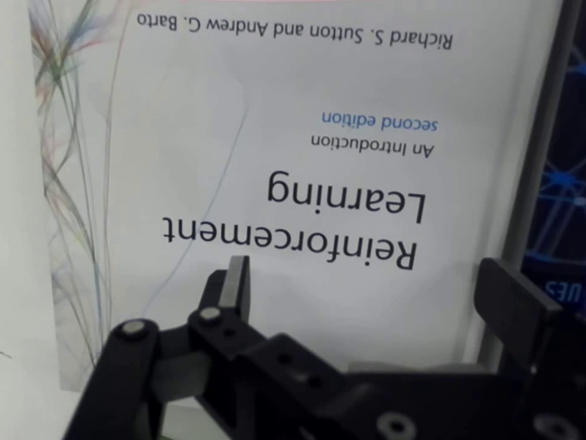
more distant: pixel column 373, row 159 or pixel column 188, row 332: Pixel column 373, row 159.
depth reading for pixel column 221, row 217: 165 mm.
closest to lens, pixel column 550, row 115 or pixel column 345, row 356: Pixel column 550, row 115.
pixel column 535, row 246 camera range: 148 mm.
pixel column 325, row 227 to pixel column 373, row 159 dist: 32 mm.
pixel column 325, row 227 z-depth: 163 mm.
